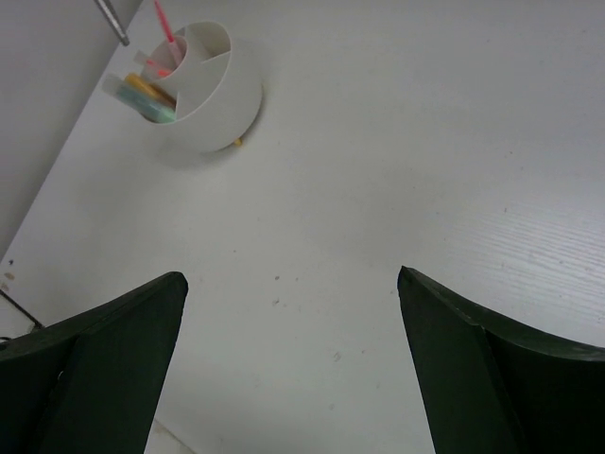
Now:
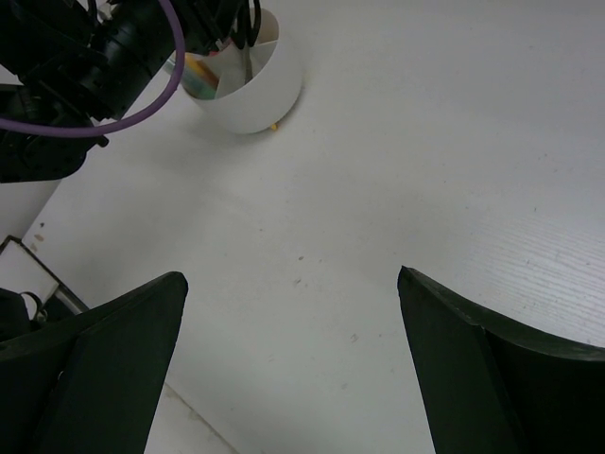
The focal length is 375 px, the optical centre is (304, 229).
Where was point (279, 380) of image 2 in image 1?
[267, 406]
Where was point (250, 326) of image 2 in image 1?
[233, 352]
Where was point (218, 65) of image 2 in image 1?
[173, 86]
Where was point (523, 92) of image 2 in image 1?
[484, 88]
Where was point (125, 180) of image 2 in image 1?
[92, 208]
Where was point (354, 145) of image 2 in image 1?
[321, 155]
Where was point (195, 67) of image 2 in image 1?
[148, 91]
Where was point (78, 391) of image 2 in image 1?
on the gripper
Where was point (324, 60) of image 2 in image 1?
[283, 67]
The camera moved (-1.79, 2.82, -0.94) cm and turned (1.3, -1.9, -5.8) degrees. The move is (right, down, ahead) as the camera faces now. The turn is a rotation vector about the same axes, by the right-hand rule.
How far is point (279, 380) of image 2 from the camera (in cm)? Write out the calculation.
Match in image 1: (267, 406)
Lens distortion: small
Corrected for the turn = (267, 406) rotated by (-1.3, 1.9, 5.8) degrees = (261, 412)
Disparity in y = 412 - 380 = 32 px
Pixels from centre = 412 - 229 = 183 px
Depth = (focal length × move down - pixels from centre × move ahead) / disparity = (375 × 2.82 - 183 × (-0.94)) / 32 = (1057.5 - (-172.02)) / 32 = 1229.52 / 32 = 38.4 cm
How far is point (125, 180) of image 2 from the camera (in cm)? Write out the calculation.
Match in image 1: (92, 208)
Lens distortion: small
Corrected for the turn = (92, 208) rotated by (-1.3, 1.9, 5.8) degrees = (111, 197)
Disparity in y = 197 - 180 = 17 px
Pixels from centre = 197 - 229 = -32 px
Depth = (focal length × move down - pixels from centre × move ahead) / disparity = (375 × 2.82 - (-32) × (-0.94)) / 17 = (1057.5 - 30.08) / 17 = 1027.42 / 17 = 60.4 cm
